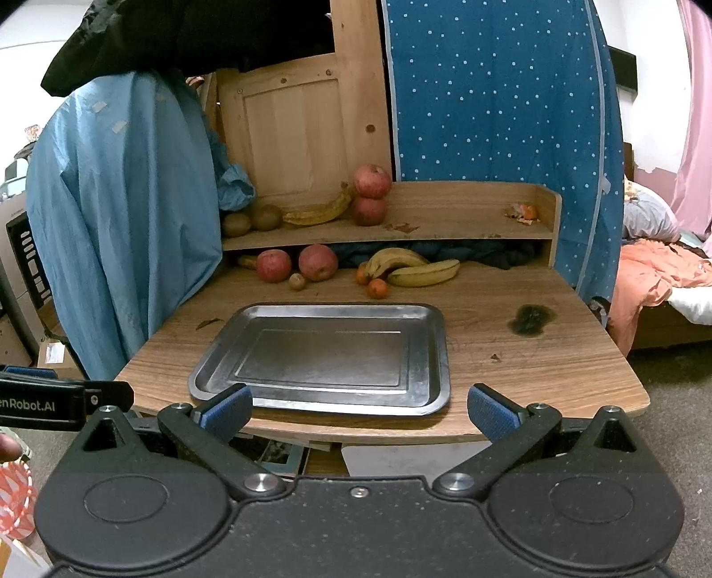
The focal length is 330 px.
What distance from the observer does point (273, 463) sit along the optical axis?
16.54 inches

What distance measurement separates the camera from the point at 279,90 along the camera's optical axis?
1.845 feet

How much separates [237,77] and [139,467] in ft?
2.444

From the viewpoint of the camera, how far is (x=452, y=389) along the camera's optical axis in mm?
345

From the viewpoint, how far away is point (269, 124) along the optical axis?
60.7 centimetres

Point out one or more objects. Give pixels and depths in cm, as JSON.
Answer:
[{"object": "banana", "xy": [318, 212], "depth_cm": 63.8}]

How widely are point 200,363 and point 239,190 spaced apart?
38.9 cm

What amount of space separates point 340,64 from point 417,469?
67.8 centimetres

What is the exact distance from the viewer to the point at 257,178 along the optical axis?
668mm

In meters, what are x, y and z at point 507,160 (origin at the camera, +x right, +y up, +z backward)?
(0.301, 0.297, -0.581)

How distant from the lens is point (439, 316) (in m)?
0.441

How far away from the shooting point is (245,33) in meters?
0.424

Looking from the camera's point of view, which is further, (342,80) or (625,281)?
(625,281)

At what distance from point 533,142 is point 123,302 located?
0.808 meters

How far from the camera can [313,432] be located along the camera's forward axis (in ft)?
1.039

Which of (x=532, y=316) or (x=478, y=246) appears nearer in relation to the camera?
(x=532, y=316)

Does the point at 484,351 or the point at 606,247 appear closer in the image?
the point at 484,351

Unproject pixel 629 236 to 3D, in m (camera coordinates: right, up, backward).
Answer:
(1.528, 0.398, -1.395)
